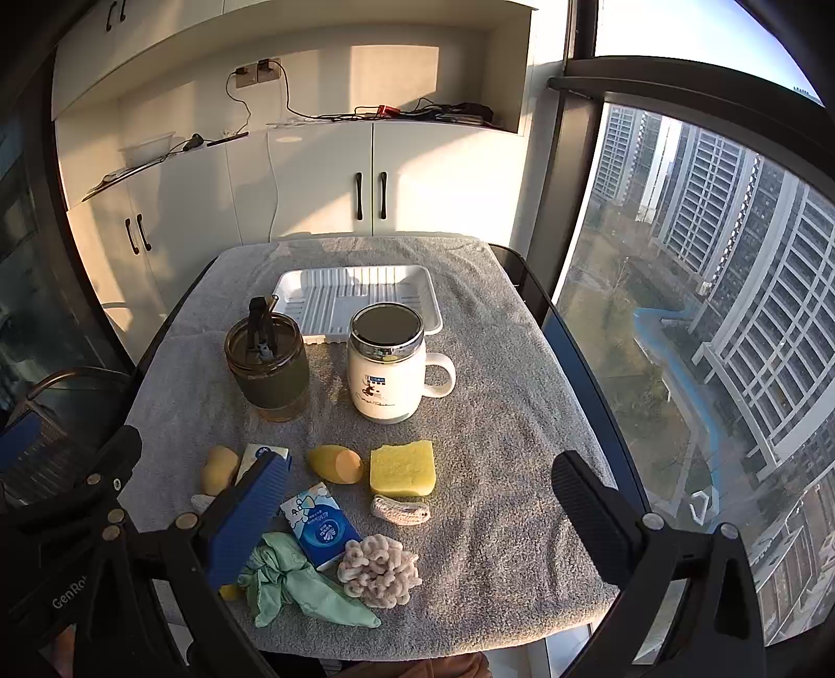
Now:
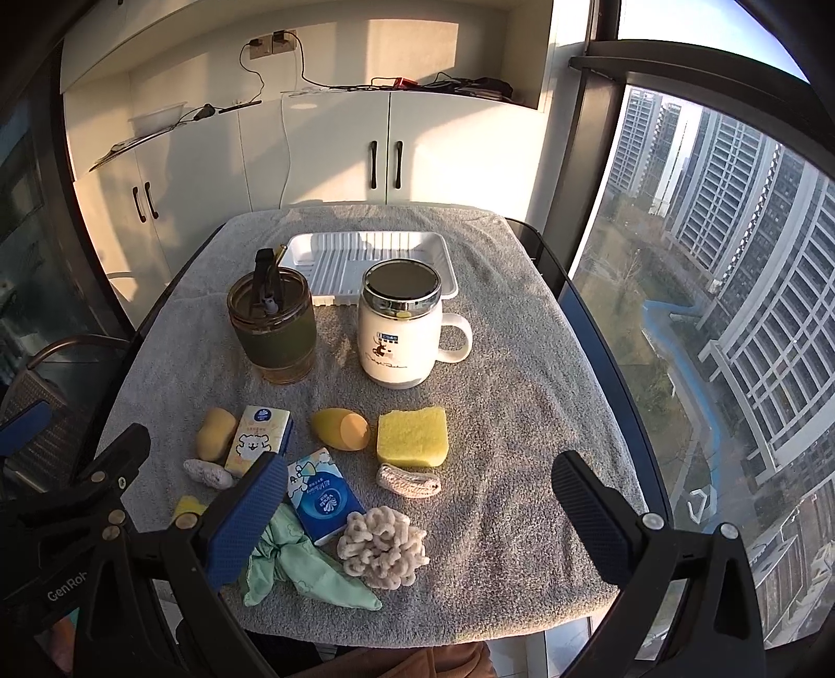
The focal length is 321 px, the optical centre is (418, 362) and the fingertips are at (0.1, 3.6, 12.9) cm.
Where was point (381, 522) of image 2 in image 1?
[376, 549]
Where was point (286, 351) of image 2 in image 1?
[282, 393]
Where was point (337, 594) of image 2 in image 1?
[339, 614]
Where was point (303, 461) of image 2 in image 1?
[303, 495]
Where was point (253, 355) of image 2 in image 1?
[251, 396]
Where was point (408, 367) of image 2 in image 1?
[396, 405]
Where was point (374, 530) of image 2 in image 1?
[370, 556]
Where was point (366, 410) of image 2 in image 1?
[358, 445]
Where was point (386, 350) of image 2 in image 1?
[375, 390]
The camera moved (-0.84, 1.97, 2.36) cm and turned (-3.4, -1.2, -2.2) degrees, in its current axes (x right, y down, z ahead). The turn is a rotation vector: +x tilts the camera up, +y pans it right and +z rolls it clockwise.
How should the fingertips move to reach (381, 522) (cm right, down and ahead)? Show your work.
In image 1: (376, 549)
Lens distortion: too large to triangulate
Depth: about 22.2 cm
Right of the camera: about -2.9 cm
Down from the camera: about 12.2 cm
From the fingertips = (right, down, depth) - fingertips = (-2.9, 12.2, 22.2) - (0.1, 3.6, 12.9) = (-3.0, 8.6, 9.3) cm
Is that point where the fingertips would close? no
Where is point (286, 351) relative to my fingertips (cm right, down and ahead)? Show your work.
In image 1: (282, 393)
Lens distortion: too large to triangulate
Depth: about 30.1 cm
Right of the camera: about -13.2 cm
Down from the camera: about -1.1 cm
From the fingertips = (right, down, depth) - fingertips = (-13.2, -1.1, 30.1) - (0.1, 3.6, 12.9) = (-13.3, -4.7, 17.2) cm
Is that point where the fingertips would close? no
